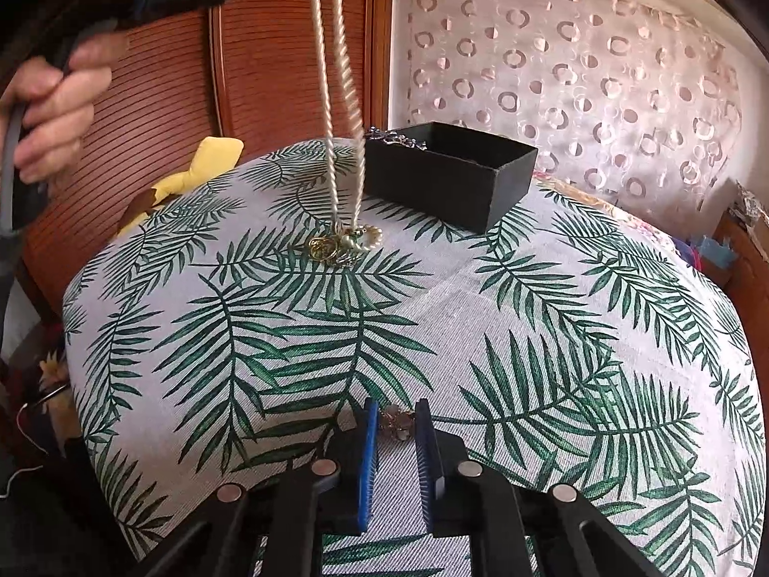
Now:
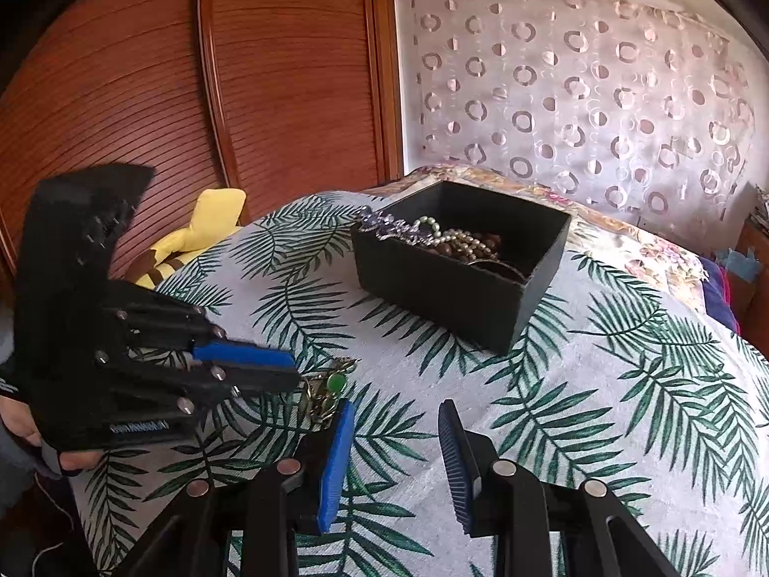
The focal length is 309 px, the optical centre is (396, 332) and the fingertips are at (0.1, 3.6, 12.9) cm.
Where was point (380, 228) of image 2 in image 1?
[386, 137]
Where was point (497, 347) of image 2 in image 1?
[476, 227]
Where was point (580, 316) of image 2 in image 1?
[545, 222]
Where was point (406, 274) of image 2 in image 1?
[404, 172]
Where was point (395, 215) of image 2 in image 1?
[397, 133]
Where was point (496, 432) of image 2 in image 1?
[479, 276]
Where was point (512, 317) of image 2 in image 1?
[488, 195]
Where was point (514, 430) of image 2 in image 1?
[494, 276]
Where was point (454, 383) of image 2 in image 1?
[443, 246]
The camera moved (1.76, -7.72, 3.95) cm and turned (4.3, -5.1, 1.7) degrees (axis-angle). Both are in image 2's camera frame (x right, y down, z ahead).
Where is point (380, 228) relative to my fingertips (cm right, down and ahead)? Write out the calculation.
In image 1: (386, 137)
Lens distortion: too large to triangulate
Depth by eye ≈ 18.9 cm
Right of the camera ≈ -1.0 cm
Down from the camera ≈ -6.6 cm
From the fingertips = (right, down, depth) − fingertips = (-1.0, -6.6, 18.9) − (0.1, 3.6, 12.9) = (-1.1, -10.2, 6.0) cm
If I closed now, would that point be between the fingertips? no
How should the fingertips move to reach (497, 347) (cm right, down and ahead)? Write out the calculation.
In image 1: (476, 227)
Lens distortion: too large to triangulate
Depth by eye ≈ 18.4 cm
Right of the camera ≈ 6.3 cm
Down from the camera ≈ 0.9 cm
From the fingertips = (right, down, depth) − fingertips = (6.3, 0.9, 18.4) − (0.1, 3.6, 12.9) = (6.2, -2.7, 5.5) cm
If I closed now, would that point be between the fingertips? no
